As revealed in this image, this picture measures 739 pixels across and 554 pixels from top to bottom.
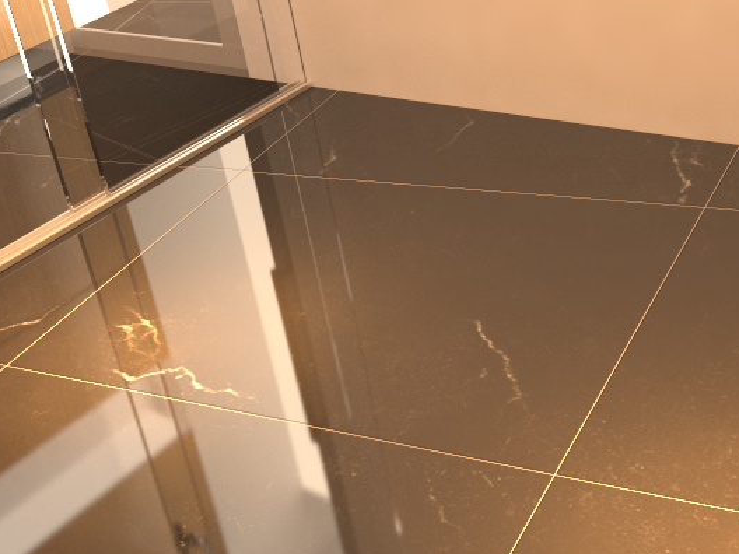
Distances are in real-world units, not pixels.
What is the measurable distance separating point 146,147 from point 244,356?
3.61ft

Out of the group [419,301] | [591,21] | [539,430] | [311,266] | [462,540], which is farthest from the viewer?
[591,21]

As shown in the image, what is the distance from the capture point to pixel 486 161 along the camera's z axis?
335 cm

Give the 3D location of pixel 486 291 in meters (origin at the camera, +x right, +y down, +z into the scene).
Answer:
(0.26, 0.03, 2.77)

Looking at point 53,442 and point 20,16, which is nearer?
point 53,442

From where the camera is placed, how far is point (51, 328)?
2967 mm

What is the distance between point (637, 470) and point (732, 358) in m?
0.37

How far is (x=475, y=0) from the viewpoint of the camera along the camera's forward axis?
3475mm

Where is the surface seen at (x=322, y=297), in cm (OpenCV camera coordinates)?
(-11, 5, 287)

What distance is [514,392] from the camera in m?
2.44

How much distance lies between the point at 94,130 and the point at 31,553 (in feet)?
4.89

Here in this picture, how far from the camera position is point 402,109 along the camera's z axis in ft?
12.4

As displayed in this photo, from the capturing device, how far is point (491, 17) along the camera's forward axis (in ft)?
11.4

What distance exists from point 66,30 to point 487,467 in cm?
177

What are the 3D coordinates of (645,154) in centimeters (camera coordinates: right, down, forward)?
(72, -32, 322)

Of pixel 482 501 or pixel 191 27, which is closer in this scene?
pixel 482 501

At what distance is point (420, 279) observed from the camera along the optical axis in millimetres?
2871

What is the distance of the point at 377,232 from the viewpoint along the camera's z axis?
10.2ft

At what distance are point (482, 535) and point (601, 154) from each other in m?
1.45

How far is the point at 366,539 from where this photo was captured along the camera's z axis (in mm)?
2147

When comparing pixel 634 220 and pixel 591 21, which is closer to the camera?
pixel 634 220

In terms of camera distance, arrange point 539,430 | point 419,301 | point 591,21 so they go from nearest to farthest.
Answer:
1. point 539,430
2. point 419,301
3. point 591,21

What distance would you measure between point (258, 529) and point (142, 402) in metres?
0.53
